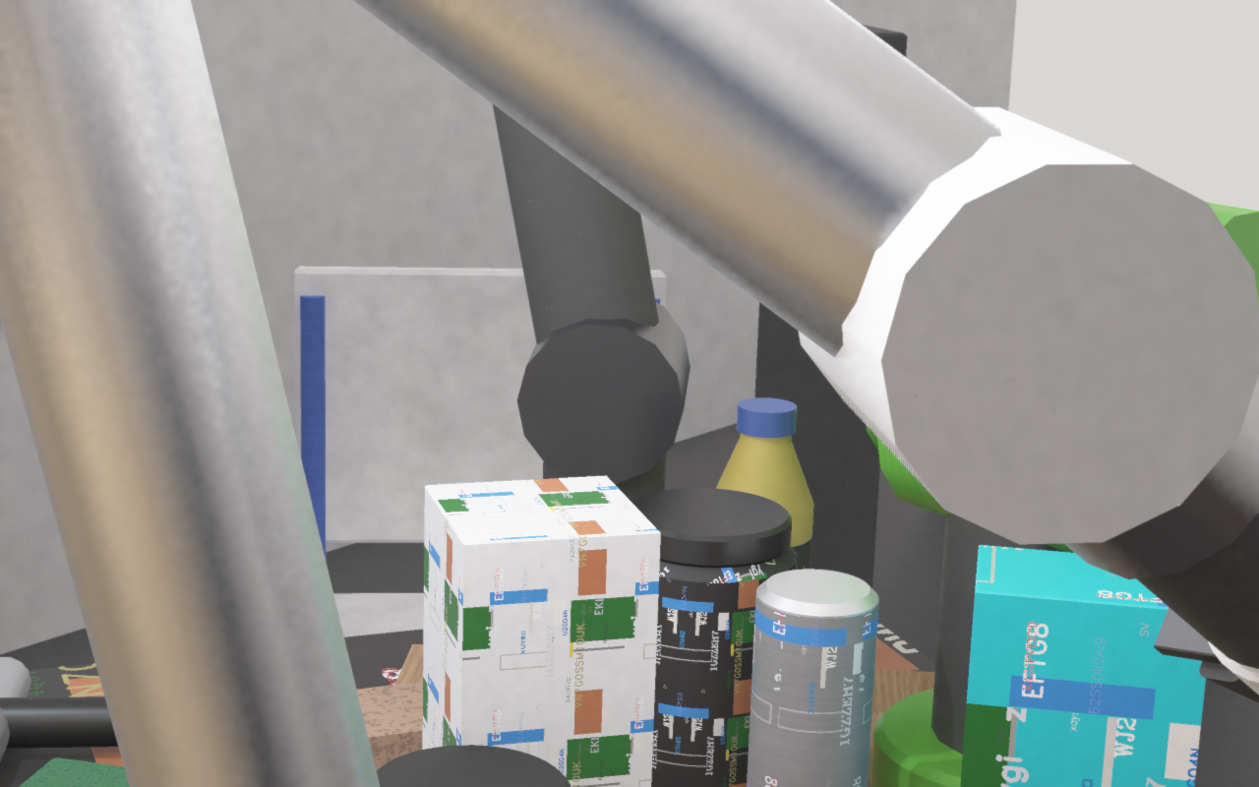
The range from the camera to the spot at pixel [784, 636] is 0.932 meters.
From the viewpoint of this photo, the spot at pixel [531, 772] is 0.766 meters away.
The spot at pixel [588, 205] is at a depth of 1.092 meters.
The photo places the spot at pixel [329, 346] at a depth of 2.483 meters.
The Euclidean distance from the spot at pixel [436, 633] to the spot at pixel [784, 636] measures 0.172 meters.
